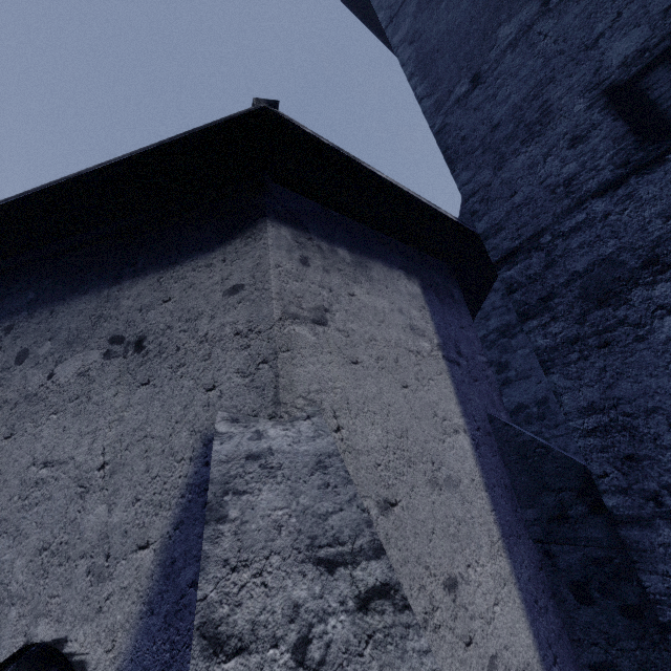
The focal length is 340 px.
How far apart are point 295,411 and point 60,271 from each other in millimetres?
2986

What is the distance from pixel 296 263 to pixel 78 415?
6.81ft

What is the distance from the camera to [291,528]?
138 cm

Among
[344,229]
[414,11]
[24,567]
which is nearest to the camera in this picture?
[24,567]

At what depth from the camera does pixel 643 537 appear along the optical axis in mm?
2336

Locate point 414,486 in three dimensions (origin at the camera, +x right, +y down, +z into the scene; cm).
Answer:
(60, 116, 256)

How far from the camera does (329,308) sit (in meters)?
2.90

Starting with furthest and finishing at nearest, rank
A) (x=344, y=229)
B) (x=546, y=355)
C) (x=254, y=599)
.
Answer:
1. (x=344, y=229)
2. (x=546, y=355)
3. (x=254, y=599)

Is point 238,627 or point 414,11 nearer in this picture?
point 238,627

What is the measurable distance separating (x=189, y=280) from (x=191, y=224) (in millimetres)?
652

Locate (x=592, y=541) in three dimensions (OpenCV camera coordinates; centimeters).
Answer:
(221, 177, 288)

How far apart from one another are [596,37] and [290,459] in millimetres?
4550

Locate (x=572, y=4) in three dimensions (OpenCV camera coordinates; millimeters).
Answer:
(2368, -3299, 3346)

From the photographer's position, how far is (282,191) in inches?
128

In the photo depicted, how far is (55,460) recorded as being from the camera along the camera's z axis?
8.07 feet

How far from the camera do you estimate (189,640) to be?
5.83 ft

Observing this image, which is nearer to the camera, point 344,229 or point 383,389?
point 383,389

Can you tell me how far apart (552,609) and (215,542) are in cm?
316

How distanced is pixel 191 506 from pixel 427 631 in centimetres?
166

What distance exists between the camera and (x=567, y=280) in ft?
9.77

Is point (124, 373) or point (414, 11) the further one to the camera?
point (414, 11)

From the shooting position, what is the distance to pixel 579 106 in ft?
10.3

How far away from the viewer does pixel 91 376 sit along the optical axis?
2701mm
